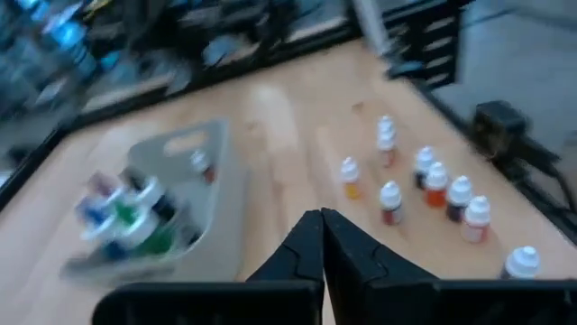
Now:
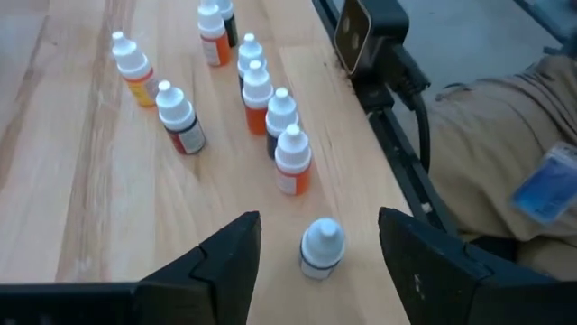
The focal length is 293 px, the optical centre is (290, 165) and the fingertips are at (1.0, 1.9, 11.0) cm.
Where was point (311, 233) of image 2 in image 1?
[517, 255]
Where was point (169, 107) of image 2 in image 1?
[391, 196]
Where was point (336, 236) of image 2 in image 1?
[535, 254]
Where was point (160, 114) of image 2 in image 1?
[383, 200]
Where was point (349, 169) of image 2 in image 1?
[513, 222]
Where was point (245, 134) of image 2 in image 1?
[427, 208]
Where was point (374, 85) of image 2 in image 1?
[510, 163]
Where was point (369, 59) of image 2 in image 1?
[504, 147]
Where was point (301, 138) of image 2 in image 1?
[485, 203]
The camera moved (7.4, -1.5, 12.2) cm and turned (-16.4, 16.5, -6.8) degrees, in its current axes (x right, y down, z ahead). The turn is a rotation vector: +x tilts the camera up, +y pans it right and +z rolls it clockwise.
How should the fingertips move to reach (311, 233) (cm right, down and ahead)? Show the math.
Match in image 1: (517, 255)
Lens distortion: small
Corrected for the turn = (517, 255) rotated by (16.4, -16.5, 6.8) degrees = (392, 178)
Shift in x = 392 - 311 = 81 px
Pixels from centre = 392 - 290 = 102 px
Depth = (focal length * move right - pixels from centre * move ahead) / shift = (293 * 7.4 - 102 * 12.2) / 81 = (2168.2 - 1244.4) / 81 = 923.8 / 81 = 11.4 cm
Right of the camera = (x - centre x) * depth / focal length = (311 - 290) * 11.4 / 293 = 0.8 cm
Down from the camera = (y - centre y) * depth / focal length = (233 - 165) * 11.4 / 293 = 2.6 cm
From the fingertips = (right, down, depth) - fingertips = (0.8, 2.6, 11.4) - (1.0, 1.9, 11.0) = (-0.2, 0.7, 0.4) cm
Between the fingers? yes
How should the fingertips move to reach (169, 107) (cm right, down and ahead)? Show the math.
Match in image 1: (391, 196)
Lens distortion: small
Corrected for the turn = (391, 196) rotated by (16.4, -16.5, 6.8) degrees = (304, 118)
Shift in x = 304 - 169 = 135 px
Pixels from centre = 304 - 290 = 14 px
Depth = (focal length * move right - pixels from centre * move ahead) / shift = (293 * 7.4 - 14 * 12.2) / 135 = (2168.2 - 170.8) / 135 = 1997.4 / 135 = 14.8 cm
Right of the camera = (x - centre x) * depth / focal length = (169 - 290) * 14.8 / 293 = -6.1 cm
Down from the camera = (y - centre y) * depth / focal length = (107 - 165) * 14.8 / 293 = -2.9 cm
From the fingertips = (right, down, depth) - fingertips = (-6.1, -2.9, 14.8) - (1.0, 1.9, 11.0) = (-7.1, -4.8, 3.8) cm
Between the fingers? no
